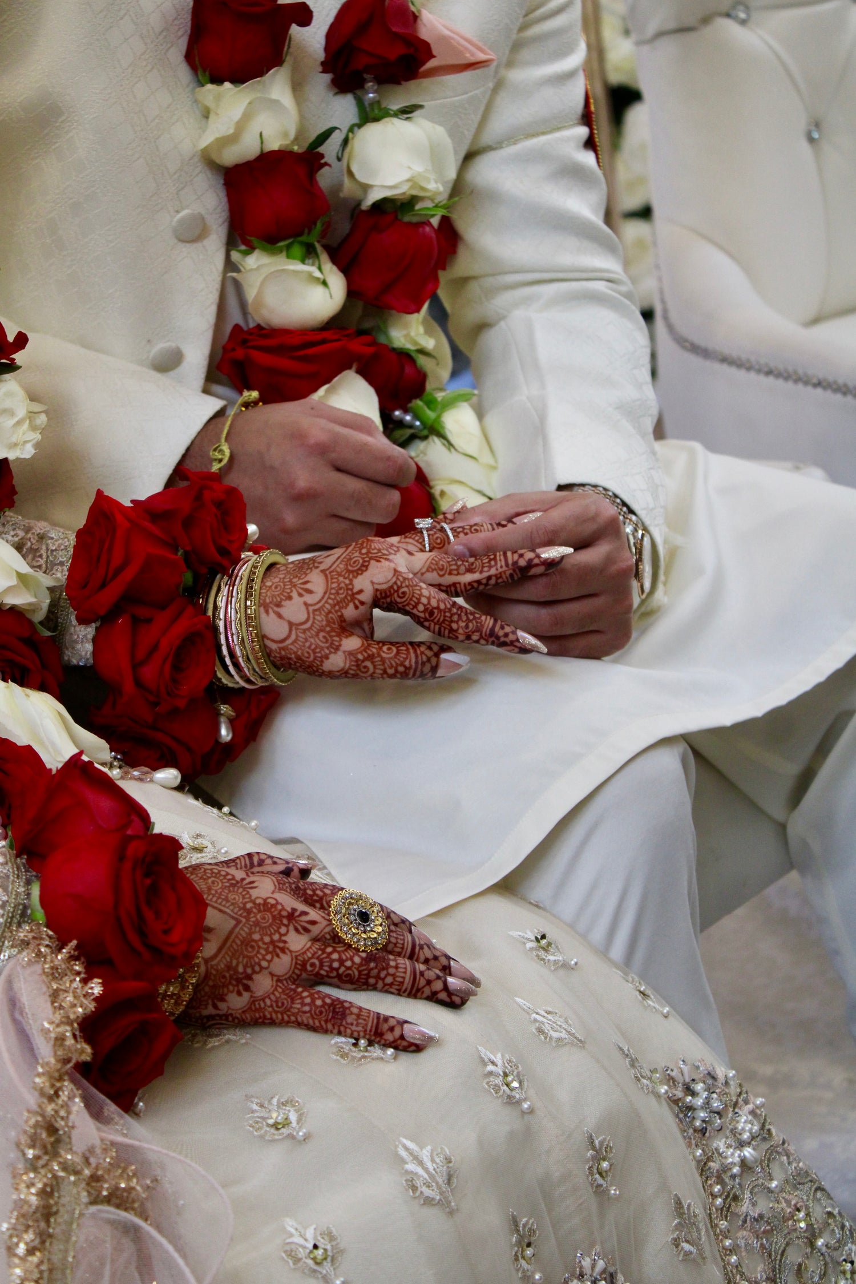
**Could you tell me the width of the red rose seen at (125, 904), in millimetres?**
It measures about 68 mm.

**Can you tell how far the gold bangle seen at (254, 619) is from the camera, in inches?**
I'd estimate 33.1 in.

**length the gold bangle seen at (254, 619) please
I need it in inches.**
Maybe 2.6 in.

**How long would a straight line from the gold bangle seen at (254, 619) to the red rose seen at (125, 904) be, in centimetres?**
It comes to 25.0 cm.

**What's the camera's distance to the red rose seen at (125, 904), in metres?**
Maybe 0.619 m.

